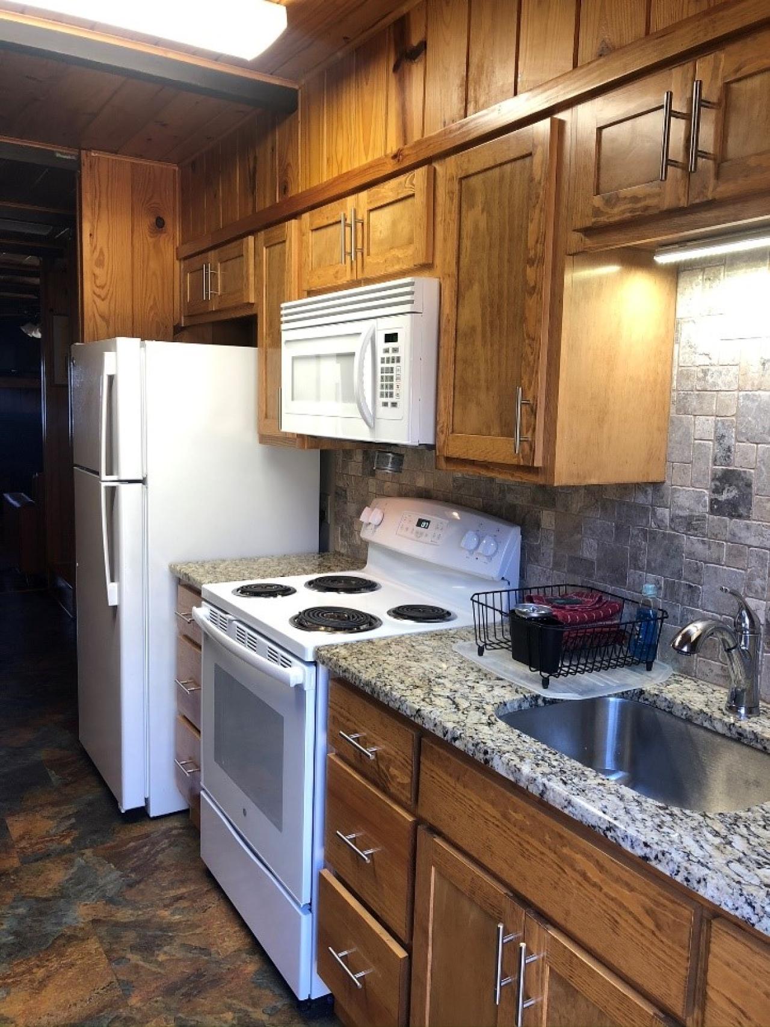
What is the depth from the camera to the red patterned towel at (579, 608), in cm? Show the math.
Edges: (524, 603), (622, 608)
Actual size across the line of sight ≈ 21.4 cm
Size in pixels = √((622 - 524)² + (608 - 603)²) = 98 px
Focal length ≈ 840 px
Distance = focal length × actual size / size in pixels = 840 × 21.4 / 98 = 183.4 cm
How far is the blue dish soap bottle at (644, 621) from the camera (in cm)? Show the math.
Edges: (652, 584), (641, 662)
Actual size across the line of sight ≈ 17.1 cm
Size in pixels = √((652 - 641)² + (662 - 584)²) = 79 px
Distance = focal length × actual size / size in pixels = 840 × 17.1 / 79 = 181.8 cm
